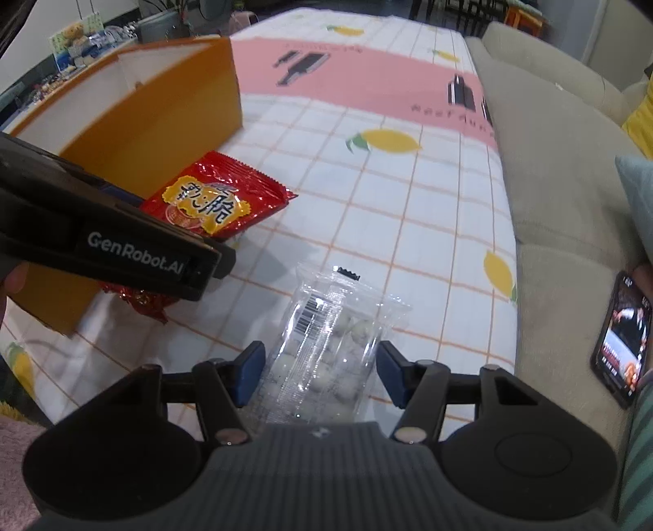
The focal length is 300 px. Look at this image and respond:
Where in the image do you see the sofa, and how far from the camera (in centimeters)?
(551, 163), 30.4 centimeters

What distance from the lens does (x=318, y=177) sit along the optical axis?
260 millimetres

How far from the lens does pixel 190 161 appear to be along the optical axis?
0.258 m

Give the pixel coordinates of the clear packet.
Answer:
(331, 339)

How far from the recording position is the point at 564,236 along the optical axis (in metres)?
0.247

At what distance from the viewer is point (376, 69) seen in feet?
1.326

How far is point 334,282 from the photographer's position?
0.160 meters

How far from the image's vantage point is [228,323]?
19.1 centimetres

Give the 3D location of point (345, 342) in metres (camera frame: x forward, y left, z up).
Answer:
(0.144, -0.012, -0.031)

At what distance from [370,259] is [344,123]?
0.599 feet

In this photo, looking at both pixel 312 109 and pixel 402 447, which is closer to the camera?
pixel 402 447

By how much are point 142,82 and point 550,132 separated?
1.964 ft

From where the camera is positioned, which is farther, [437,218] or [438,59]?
[438,59]

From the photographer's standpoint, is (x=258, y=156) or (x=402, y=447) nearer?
(x=402, y=447)

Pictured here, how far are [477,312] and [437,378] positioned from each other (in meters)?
0.133

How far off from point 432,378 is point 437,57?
64.9cm

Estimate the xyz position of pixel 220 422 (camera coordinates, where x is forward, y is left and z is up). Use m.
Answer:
(0.061, 0.023, -0.033)

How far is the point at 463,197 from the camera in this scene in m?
0.251

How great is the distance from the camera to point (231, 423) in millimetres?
61
